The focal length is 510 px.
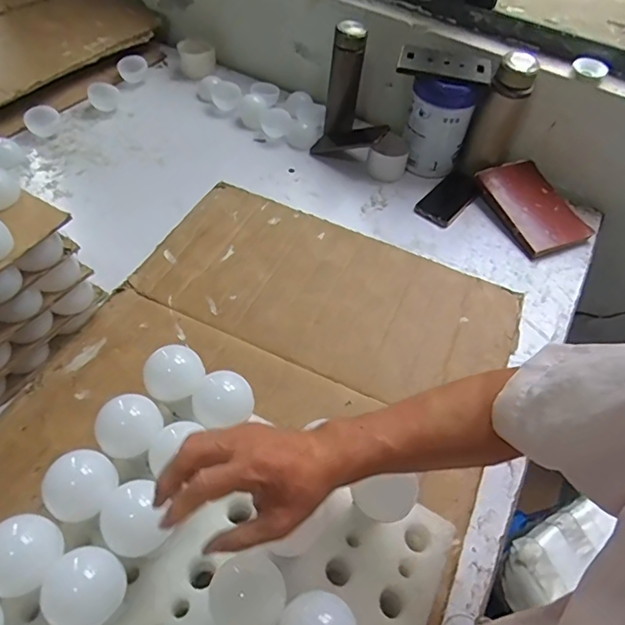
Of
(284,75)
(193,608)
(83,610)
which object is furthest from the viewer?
(284,75)

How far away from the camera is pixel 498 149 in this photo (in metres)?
1.012

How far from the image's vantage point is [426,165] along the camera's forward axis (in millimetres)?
1040

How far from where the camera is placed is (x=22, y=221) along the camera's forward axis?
0.641m

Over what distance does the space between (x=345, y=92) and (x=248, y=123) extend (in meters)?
0.219

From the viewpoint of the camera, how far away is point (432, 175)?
1.056 metres

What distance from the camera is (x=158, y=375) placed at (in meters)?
0.558

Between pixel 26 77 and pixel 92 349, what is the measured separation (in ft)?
2.226

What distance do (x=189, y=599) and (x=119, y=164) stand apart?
807 millimetres

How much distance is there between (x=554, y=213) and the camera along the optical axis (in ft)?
3.220

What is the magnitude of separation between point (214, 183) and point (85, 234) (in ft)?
0.868

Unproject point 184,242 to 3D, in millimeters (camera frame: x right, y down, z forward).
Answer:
(-224, -122, 894)

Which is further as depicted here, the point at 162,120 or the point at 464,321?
the point at 162,120

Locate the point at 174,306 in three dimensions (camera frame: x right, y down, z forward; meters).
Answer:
(-0.218, -0.009, 0.806)

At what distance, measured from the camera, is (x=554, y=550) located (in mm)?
829

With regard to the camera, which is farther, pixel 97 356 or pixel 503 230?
pixel 503 230

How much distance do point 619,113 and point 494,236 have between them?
30.3cm

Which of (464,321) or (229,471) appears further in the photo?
(464,321)

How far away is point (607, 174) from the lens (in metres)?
0.992

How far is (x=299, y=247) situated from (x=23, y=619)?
63.2 cm

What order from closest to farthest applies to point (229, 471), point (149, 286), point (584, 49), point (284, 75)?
point (229, 471) → point (149, 286) → point (584, 49) → point (284, 75)

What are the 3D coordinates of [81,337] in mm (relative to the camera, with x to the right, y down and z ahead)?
(-343, 37, 757)

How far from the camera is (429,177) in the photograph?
105.5cm
